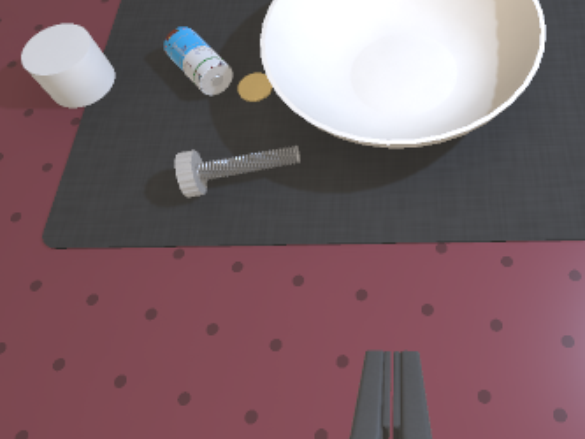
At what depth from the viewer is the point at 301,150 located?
0.386 meters

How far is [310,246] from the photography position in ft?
1.162

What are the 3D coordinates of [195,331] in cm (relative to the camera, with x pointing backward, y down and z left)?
(-34.6, 6.4, 5.4)

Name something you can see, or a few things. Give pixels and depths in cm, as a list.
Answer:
- cylinder (69, 65): 41.3 cm
- battery (197, 60): 40.7 cm
- bowl (403, 39): 40.8 cm
- bolt (201, 172): 37.2 cm
- coin (255, 86): 41.7 cm

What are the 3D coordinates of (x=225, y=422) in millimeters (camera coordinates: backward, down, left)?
(-319, 108, 34)

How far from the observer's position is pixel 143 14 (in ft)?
1.565

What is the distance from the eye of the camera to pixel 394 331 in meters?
0.319

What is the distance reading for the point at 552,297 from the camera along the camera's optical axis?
1.006 ft

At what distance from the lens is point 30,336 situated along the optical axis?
367mm

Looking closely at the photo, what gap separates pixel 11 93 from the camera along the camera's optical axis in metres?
0.465

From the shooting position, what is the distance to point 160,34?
463mm
